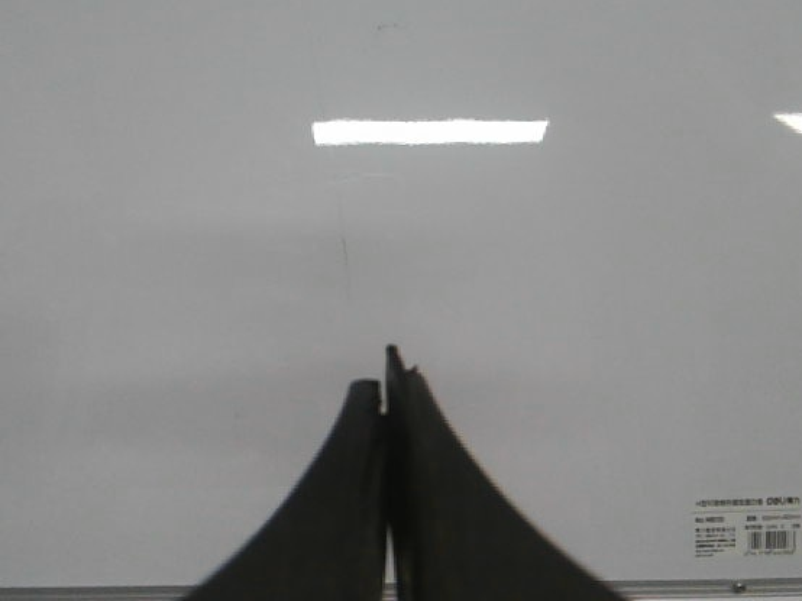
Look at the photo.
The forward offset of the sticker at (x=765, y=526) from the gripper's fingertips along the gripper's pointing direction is 17 cm.
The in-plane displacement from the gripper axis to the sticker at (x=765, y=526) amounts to 18 cm right and 18 cm down.
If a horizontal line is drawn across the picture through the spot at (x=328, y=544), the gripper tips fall above it.
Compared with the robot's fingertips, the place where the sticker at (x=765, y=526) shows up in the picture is lower.
